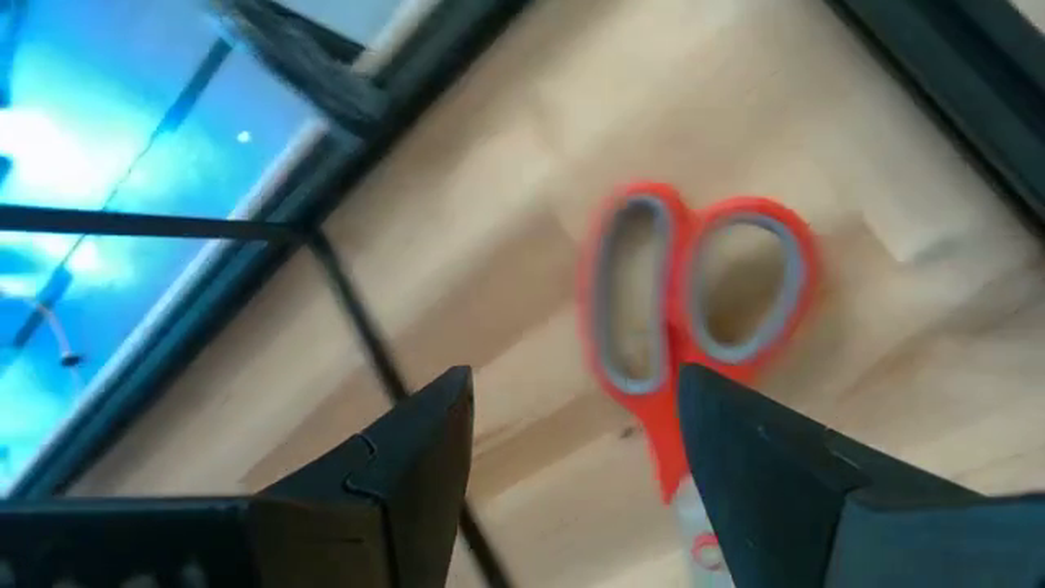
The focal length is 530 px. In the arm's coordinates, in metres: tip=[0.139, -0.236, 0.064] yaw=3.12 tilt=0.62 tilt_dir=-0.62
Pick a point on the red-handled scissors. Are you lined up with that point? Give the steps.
Red-handled scissors: pixel (694, 302)
Spot straight below the gripper: (674, 350)
Gap right in the image ≈ 0.006 m
Gap up in the image ≈ 0.015 m
Image right, in the arm's axes = (cos(yaw), sin(yaw)) = (cos(3.12), sin(3.12)) = (-1.000, 0.022)
Image up, in the arm's axes = (-sin(yaw), cos(yaw)) = (-0.022, -1.000)
Move = gap right × image right + gap up × image up = 0.006 × (-1.000, 0.022) + 0.015 × (-0.022, -1.000) = (-0.006, -0.015) m
Target = tip + move = (0.139, -0.236) + (-0.006, -0.015) = (0.133, -0.251) m
Distance to move = √((-0.006)² + (-0.015)²) = 0.016 m
Lined up (within 0.02 m)? 0.016 < 0.02, so yes
